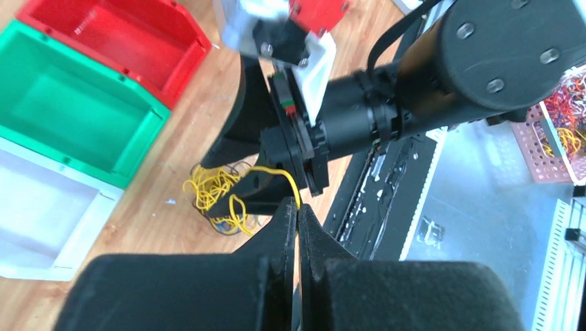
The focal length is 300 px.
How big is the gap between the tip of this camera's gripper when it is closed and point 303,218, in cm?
3.6

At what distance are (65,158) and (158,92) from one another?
131 millimetres

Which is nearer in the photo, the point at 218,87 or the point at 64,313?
the point at 64,313

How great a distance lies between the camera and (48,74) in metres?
0.395

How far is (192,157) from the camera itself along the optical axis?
44.1 cm

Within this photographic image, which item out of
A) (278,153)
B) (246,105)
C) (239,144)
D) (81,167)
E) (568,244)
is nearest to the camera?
(278,153)

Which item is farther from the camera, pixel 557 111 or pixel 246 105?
pixel 557 111

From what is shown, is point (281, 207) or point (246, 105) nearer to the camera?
point (281, 207)

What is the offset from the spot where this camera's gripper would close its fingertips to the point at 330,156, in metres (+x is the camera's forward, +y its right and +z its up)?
(0.057, 0.023, 0.027)

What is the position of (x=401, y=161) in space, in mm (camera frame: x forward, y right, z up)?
(555, 193, 13)

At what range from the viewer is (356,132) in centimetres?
19.6

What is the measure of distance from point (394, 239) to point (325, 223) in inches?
5.23

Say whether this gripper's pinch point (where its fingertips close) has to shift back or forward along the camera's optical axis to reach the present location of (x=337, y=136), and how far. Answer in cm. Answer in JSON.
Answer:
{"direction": "forward", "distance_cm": 4.6}

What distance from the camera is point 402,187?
1.793ft

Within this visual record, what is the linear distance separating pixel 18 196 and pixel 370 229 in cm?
50.1

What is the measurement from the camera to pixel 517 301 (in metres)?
0.595

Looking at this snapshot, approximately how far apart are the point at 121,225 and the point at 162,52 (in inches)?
10.13

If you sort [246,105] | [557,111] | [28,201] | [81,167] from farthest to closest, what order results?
[557,111] → [28,201] → [81,167] → [246,105]

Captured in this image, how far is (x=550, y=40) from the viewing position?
12.4 centimetres

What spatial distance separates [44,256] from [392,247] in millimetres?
504

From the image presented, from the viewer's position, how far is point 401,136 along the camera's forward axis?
0.208 m

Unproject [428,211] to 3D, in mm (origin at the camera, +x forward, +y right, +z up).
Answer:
(557, 245, -80)

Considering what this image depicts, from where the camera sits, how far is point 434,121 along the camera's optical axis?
0.548 feet

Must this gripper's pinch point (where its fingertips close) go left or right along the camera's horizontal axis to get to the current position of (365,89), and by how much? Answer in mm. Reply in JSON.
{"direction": "right", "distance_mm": 44}

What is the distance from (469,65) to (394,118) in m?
0.074

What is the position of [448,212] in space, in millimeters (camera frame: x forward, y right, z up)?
(571, 290, -85)

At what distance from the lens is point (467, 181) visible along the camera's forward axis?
599 mm
